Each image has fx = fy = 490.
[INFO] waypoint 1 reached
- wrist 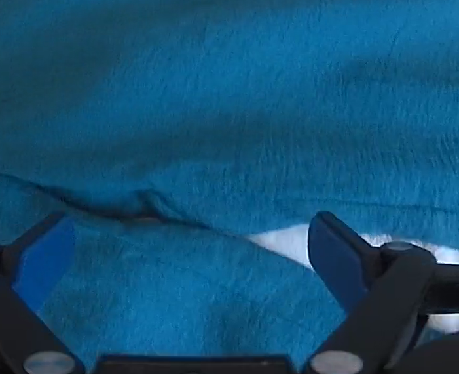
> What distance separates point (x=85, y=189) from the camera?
253 millimetres
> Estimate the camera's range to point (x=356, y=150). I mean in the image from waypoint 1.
263 millimetres
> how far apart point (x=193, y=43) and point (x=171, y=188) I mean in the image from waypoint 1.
81 millimetres
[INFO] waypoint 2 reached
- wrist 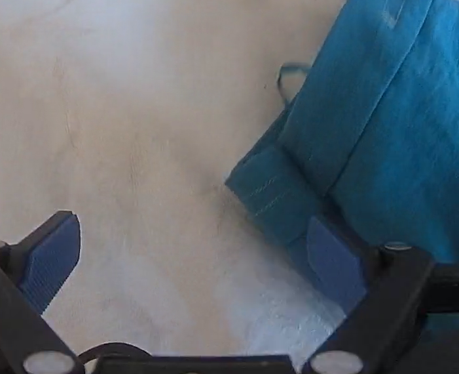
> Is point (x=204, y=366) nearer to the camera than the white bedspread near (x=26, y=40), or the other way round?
Point (x=204, y=366)
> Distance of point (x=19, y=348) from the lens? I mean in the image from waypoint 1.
66 millimetres
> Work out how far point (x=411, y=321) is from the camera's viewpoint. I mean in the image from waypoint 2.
76 millimetres
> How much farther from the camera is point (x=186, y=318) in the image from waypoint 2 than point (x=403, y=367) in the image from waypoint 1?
179 millimetres
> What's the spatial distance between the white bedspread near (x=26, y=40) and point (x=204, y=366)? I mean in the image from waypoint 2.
254 millimetres
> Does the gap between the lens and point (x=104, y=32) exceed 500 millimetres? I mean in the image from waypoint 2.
Nope
